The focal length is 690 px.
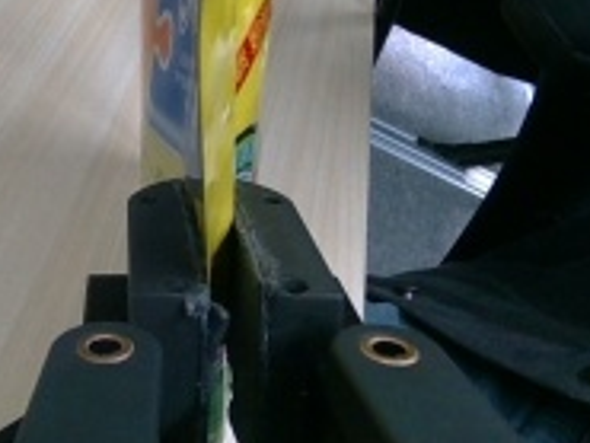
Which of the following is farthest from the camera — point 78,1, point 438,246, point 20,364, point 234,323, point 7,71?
point 438,246

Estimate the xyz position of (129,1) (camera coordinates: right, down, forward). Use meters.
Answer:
(-0.072, -0.097, 0.294)

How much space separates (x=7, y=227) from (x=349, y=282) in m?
0.121

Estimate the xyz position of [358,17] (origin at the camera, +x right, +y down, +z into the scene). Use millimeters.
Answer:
(32, -110, 383)

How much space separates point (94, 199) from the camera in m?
0.220

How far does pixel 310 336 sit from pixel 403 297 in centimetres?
32.0

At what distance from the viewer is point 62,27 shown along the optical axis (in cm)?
26.3

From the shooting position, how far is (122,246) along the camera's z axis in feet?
0.703

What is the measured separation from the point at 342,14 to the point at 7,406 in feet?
0.918

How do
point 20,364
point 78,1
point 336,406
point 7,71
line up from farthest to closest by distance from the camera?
1. point 78,1
2. point 7,71
3. point 20,364
4. point 336,406

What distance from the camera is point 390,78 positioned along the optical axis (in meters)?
1.673

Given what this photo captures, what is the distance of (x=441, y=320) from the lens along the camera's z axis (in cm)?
36.2

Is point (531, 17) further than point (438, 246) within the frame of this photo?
No

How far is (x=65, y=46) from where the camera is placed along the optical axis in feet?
0.843

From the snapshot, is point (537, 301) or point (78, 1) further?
point (537, 301)

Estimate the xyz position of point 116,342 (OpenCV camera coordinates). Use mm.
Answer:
(-19, 13, 73)

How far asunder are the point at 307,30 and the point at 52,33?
0.449ft

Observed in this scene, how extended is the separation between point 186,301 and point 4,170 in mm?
150

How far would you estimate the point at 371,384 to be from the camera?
7.1 centimetres

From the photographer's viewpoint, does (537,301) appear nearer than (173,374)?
No

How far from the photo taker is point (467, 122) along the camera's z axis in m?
1.702

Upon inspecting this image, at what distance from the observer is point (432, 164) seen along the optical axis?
1.528m

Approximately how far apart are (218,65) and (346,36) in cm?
28.3
